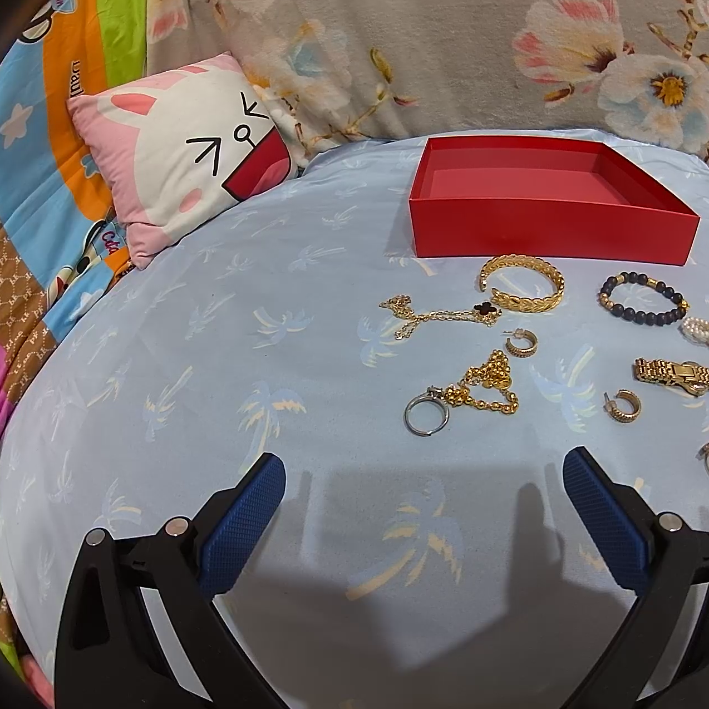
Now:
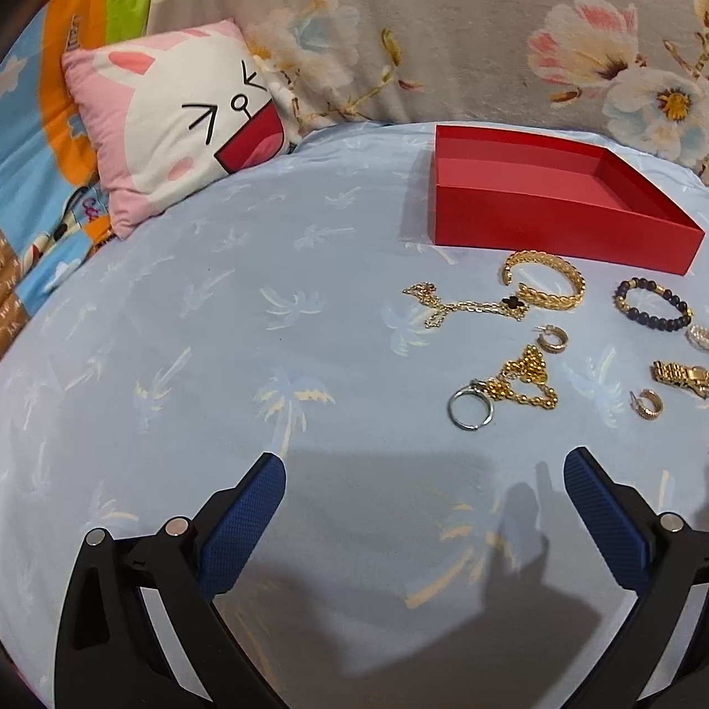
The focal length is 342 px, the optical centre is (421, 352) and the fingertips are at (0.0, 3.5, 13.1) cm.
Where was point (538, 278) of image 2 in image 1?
[517, 282]
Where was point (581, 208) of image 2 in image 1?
[568, 207]
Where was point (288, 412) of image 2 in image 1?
[266, 421]
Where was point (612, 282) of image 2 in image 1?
[599, 279]
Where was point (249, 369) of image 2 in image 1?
[238, 383]
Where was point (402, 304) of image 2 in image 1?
[377, 318]
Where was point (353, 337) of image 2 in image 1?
[329, 351]
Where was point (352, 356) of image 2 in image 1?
[326, 369]
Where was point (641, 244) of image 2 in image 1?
[633, 237]
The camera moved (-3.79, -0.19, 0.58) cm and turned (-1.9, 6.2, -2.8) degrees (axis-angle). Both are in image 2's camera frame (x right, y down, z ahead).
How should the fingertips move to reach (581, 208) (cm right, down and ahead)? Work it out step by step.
Same point in image 1: (568, 207)
Lens distortion: too large to triangulate
Depth ≈ 21.5 cm
Right of the camera ≈ 11.7 cm
Down from the camera ≈ -10.5 cm
From the fingertips = (right, down, depth) - fingertips = (11.7, -10.5, 21.5) - (0.0, 3.5, 13.1) = (11.7, -14.0, 8.4) cm
Would the fingertips close on that exact spot? no
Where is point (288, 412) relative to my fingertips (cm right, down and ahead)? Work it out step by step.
Same point in image 1: (266, 421)
Lens distortion: too large to triangulate
Depth ≈ 14.9 cm
Right of the camera ≈ -6.2 cm
Down from the camera ≈ 2.8 cm
From the fingertips = (right, down, depth) - fingertips = (-6.2, 2.8, 14.9) - (0.0, 3.5, 13.1) = (-6.2, -0.7, 1.8) cm
Would the fingertips close on that exact spot? no
